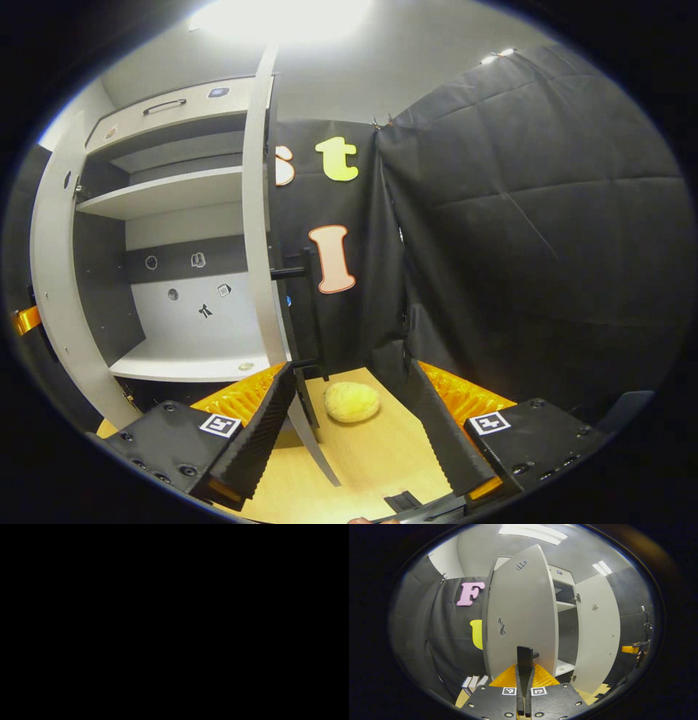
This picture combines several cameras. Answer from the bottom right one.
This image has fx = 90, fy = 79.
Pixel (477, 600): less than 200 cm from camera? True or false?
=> True
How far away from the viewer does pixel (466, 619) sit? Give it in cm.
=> 57 cm
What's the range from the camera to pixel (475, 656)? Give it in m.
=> 0.55 m
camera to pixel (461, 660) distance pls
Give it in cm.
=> 50 cm
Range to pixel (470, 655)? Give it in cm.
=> 54 cm
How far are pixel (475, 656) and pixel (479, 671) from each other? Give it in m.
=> 0.15 m
